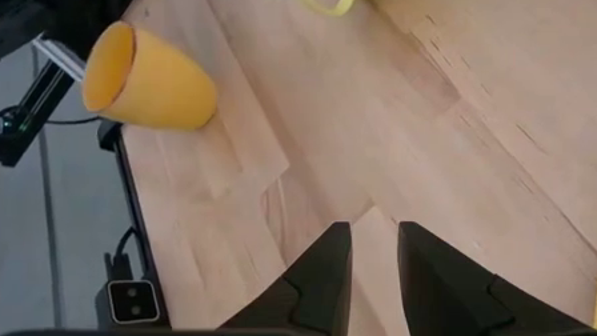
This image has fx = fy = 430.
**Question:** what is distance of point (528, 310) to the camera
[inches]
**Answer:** 2.4

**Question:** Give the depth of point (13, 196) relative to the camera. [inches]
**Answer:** 117.4

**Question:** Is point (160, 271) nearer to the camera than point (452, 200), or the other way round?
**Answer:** point (452, 200)

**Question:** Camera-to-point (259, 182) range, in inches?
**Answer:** 15.5

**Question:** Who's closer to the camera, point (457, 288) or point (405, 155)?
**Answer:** point (457, 288)

